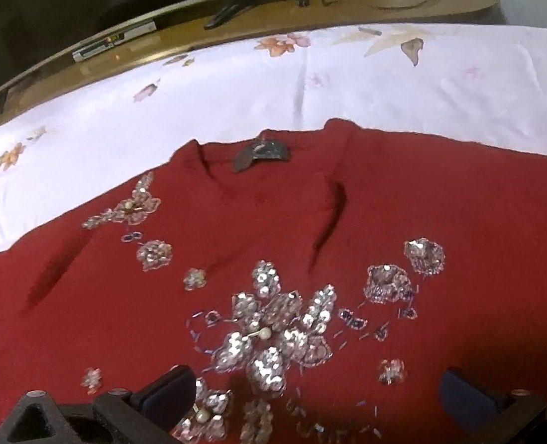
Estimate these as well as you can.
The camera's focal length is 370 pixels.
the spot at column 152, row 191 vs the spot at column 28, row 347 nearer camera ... the spot at column 28, row 347
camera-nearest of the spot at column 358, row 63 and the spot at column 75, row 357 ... the spot at column 75, row 357
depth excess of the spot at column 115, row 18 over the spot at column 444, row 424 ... 68.4cm
